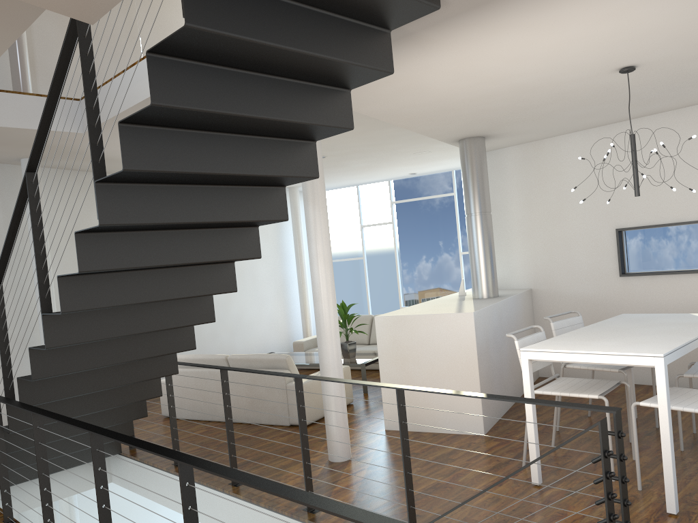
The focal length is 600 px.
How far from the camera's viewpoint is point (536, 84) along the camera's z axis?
354cm

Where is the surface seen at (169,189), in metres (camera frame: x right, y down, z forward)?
(-0.74, -0.36, 2.48)

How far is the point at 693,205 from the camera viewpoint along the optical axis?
15.3 ft

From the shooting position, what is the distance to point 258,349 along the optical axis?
8.21 meters

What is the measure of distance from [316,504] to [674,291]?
4.35m

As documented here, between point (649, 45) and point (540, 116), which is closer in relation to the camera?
point (649, 45)

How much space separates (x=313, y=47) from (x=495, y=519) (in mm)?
2220

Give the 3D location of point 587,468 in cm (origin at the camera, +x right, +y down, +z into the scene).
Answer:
(132, 106, 334)

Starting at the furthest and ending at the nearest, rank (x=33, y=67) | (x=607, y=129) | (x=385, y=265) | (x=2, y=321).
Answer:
(x=385, y=265) → (x=33, y=67) → (x=607, y=129) → (x=2, y=321)

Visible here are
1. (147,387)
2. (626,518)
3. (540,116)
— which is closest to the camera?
(626,518)

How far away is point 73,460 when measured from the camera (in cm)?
428

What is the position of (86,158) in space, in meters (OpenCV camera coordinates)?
(-2.34, -1.06, 5.40)

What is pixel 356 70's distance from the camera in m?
2.30

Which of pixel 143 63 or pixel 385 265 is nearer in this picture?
pixel 143 63

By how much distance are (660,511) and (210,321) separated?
2449 millimetres

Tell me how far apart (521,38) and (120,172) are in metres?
1.84

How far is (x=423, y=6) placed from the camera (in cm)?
217

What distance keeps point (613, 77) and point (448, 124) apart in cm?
122

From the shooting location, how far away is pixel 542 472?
11.0 ft

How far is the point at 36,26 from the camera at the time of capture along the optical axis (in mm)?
5663

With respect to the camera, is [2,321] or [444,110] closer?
[2,321]

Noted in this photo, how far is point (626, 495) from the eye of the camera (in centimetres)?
198

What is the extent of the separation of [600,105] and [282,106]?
9.59 ft
